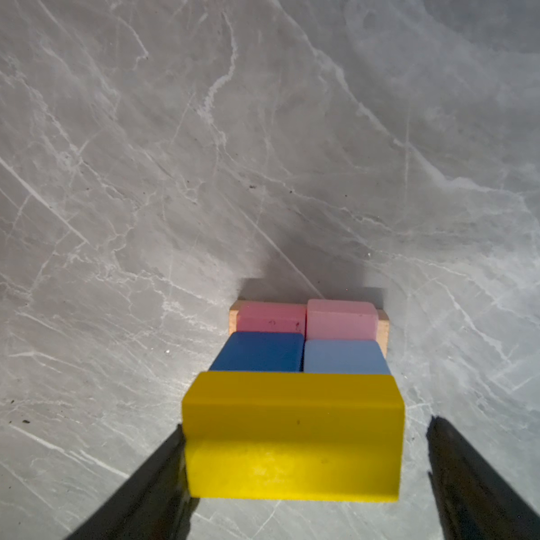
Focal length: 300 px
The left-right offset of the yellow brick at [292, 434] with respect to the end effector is 0.5 cm left.
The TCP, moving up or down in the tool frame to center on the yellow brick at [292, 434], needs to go 1.1 cm up.
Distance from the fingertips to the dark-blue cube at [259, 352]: 3.1 cm.
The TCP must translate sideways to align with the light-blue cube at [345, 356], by 1.3 cm right.
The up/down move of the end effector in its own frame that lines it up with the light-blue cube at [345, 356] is 0.8 cm up.
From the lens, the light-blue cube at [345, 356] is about 11.2 cm away.
